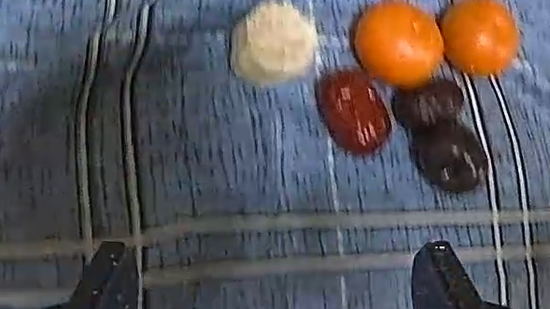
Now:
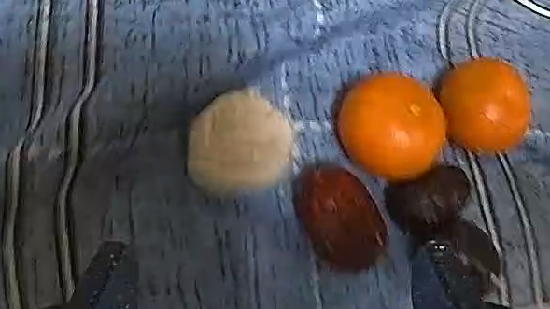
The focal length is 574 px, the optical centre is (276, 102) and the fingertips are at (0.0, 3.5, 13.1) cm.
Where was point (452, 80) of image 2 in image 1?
[452, 13]
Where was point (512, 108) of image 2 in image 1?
[501, 37]
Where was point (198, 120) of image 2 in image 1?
[241, 23]
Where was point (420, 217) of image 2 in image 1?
[420, 117]
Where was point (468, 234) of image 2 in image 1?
[460, 134]
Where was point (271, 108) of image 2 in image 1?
[300, 18]
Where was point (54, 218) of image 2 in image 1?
[120, 93]
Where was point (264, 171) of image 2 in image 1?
[293, 65]
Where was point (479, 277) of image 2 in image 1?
[468, 175]
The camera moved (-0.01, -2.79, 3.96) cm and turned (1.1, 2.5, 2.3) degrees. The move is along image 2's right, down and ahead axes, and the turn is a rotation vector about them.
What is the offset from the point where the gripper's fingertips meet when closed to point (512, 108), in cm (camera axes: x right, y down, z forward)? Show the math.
Match in image 1: (501, 37)
Lens distortion: too large to triangulate
Estimated depth ≈ 18.3 cm
Right of the camera ≈ 8.0 cm
Down from the camera ≈ 0.2 cm
Offset = (right, down, depth) − fingertips = (8.0, 0.2, 18.3) − (0.0, 3.5, 13.1) = (8.0, -3.3, 5.2) cm
Between the fingers? no
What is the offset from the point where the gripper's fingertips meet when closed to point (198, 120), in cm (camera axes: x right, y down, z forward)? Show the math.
Match in image 1: (241, 23)
Lens distortion: small
With the camera's turn undone = (241, 23) rotated by (-1.1, -2.5, -2.3) degrees = (213, 36)
Disparity in y = 36 − 120 = -84 px
Pixels from centre = 36 − 102 = -66 px
Depth = (focal length × move down − pixels from centre × move ahead) / disparity = (574 × (-2.79) − (-66) × 3.96) / (-84) = (-1601.46 − (-261.36)) / (-84) = -1340.1 / (-84) = 16.0 cm
Right of the camera = (x − centre x) × depth / focal length = (198 − 276) × 16.0 / 574 = -2.2 cm
Down from the camera = (y − centre y) × depth / focal length = (120 − 102) × 16.0 / 574 = 0.5 cm
Offset = (right, down, depth) − fingertips = (-2.2, 0.5, 16.0) − (0.0, 3.5, 13.1) = (-2.2, -3.0, 2.9) cm
Between the fingers? no
